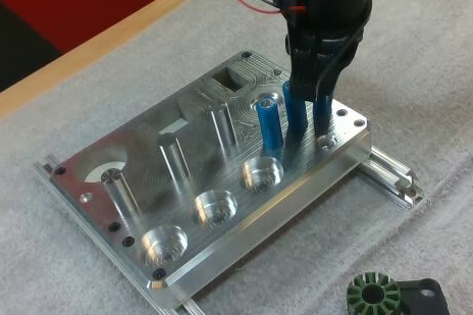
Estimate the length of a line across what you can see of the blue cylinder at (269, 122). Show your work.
True size ~ 4.6 cm
Edges: (265, 98), (275, 149)
Size in the image = sqrt((275 - 265)**2 + (149 - 98)**2) = 52 px
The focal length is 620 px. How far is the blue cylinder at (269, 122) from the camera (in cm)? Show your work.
Depth = focal length * true size / size in the image = 620 * 4.6 / 52 = 54.8 cm
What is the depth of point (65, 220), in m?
0.588
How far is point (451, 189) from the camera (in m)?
0.553
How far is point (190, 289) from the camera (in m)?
0.480
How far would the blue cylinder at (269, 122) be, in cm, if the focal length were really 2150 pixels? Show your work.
Depth = focal length * true size / size in the image = 2150 * 4.6 / 52 = 190.2 cm
